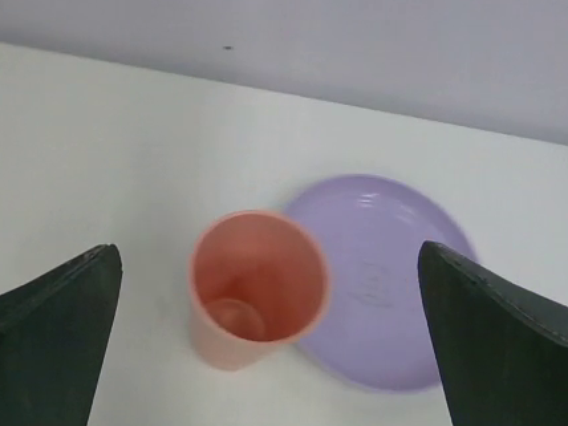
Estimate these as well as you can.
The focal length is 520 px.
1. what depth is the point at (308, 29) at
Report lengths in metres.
Maybe 0.486 m.
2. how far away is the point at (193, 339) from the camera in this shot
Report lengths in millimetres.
Close to 398 mm.
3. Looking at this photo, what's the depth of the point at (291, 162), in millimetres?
512 mm, roughly.
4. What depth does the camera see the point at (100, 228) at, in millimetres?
431 mm, roughly.
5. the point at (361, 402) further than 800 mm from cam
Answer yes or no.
no
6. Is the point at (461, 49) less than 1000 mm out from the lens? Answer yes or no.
yes
